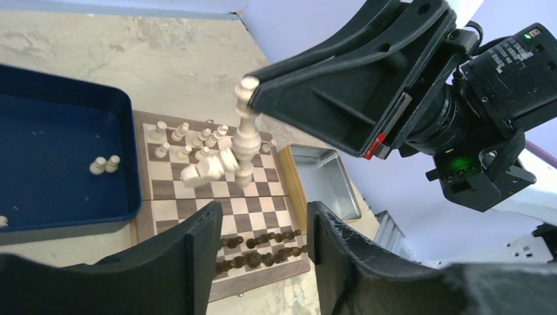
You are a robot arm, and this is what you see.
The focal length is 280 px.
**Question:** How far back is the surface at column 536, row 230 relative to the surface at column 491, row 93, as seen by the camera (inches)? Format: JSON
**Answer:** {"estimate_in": 8}

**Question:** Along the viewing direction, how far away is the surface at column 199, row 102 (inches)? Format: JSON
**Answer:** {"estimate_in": 22}

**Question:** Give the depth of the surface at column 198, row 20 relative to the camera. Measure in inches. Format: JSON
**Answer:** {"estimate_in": 26}

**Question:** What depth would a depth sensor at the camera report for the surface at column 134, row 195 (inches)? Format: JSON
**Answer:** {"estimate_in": 14}

